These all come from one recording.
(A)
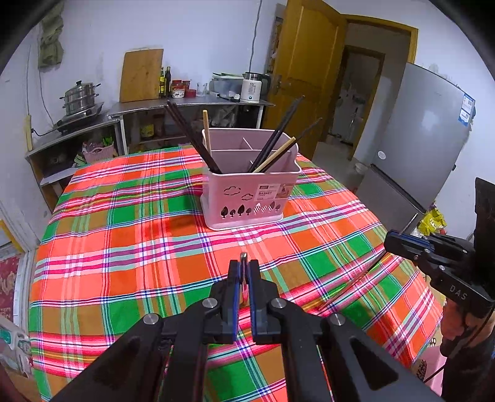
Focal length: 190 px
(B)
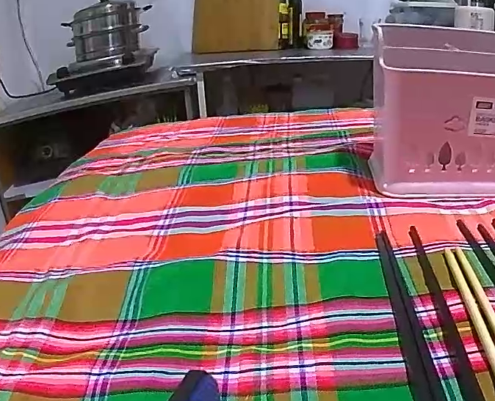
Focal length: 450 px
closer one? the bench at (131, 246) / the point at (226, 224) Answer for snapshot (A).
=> the bench at (131, 246)
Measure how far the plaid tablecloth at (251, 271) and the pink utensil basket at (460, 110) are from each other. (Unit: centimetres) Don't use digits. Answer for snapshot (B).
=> twenty-one centimetres
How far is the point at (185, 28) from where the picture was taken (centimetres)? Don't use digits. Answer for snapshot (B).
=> one hundred seventy centimetres
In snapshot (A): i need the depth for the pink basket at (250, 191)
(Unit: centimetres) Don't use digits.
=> twenty-eight centimetres
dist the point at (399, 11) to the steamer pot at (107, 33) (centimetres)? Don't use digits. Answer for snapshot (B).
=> one hundred five centimetres
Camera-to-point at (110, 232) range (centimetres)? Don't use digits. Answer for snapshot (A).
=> twenty-seven centimetres
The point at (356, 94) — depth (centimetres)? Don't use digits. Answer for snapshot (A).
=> two hundred seventy-nine centimetres
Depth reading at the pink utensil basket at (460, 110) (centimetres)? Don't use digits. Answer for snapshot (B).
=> thirty-three centimetres
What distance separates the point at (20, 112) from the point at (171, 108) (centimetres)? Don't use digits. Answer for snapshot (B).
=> fifty centimetres
